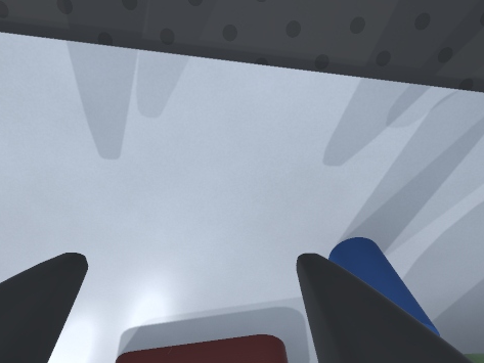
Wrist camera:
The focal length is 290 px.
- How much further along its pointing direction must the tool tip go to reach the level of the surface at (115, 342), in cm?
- 2.2 cm.
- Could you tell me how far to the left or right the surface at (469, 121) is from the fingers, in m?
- For the surface at (469, 121): 0.094 m right.
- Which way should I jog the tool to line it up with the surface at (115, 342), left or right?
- Left, no doubt.
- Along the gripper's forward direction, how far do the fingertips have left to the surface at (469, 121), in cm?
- 2.2 cm more.
